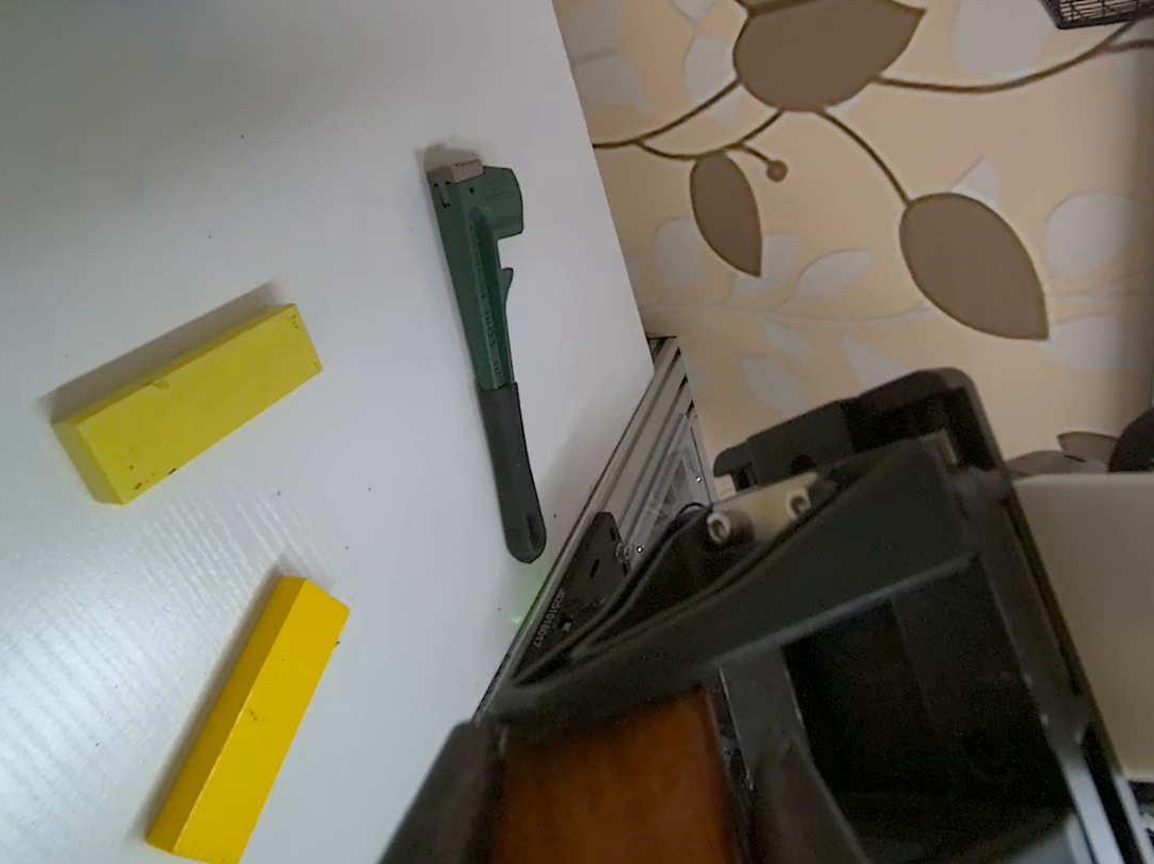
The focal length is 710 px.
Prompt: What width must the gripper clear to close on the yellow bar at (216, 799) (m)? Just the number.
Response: 0.03

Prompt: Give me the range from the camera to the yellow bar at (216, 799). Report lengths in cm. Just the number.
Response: 24

